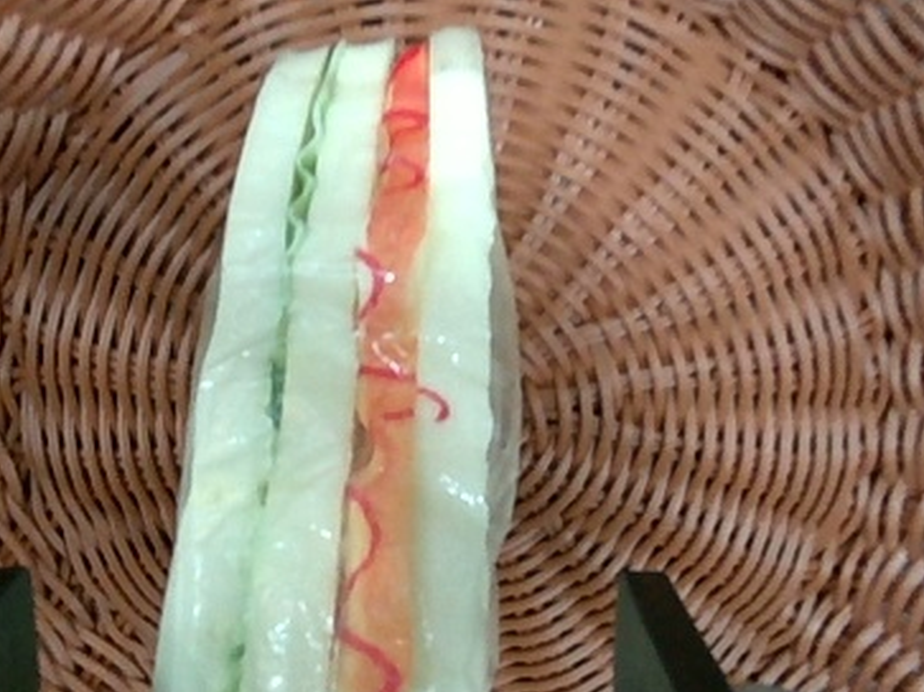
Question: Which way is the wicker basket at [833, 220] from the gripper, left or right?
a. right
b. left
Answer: a

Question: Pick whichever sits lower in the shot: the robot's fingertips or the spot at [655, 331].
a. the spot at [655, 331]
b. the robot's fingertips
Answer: b

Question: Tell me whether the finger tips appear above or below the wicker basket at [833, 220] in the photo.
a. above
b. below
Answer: b

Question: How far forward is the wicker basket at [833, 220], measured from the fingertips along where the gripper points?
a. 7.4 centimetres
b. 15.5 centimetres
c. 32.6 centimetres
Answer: a

